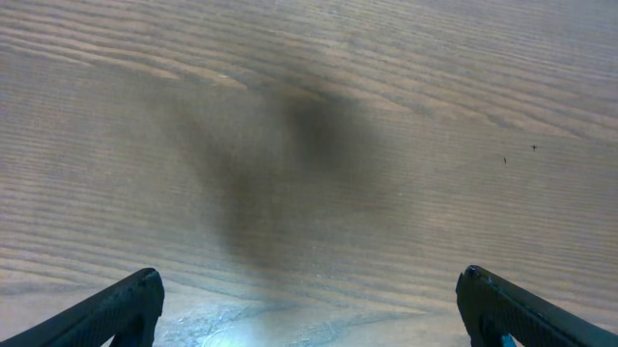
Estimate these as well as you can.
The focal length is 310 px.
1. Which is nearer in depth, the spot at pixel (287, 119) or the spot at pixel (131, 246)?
spot at pixel (131, 246)
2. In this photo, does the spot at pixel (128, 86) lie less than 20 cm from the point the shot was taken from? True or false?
false
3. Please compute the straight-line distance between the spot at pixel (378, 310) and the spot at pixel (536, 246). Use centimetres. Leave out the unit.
16.1
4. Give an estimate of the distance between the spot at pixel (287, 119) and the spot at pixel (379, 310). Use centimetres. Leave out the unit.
18.1
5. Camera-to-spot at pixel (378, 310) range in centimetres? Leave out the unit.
25.1
